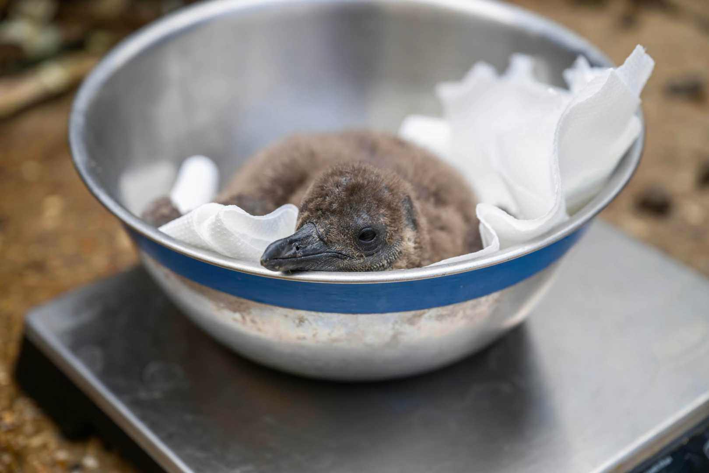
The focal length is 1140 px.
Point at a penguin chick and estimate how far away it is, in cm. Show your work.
Position in the image: (357, 202)
Opposite edges: (153, 210), (476, 219)
Apparent size = sqrt((476 - 153)**2 + (219 - 210)**2) = 323 px
True size ~ 13.5 cm
Distance = focal length * true size / apparent size = 1140 * 13.5 / 323 = 47.6 cm
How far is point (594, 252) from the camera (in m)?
0.592
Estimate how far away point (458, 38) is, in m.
0.627
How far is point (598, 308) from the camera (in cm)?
55.3
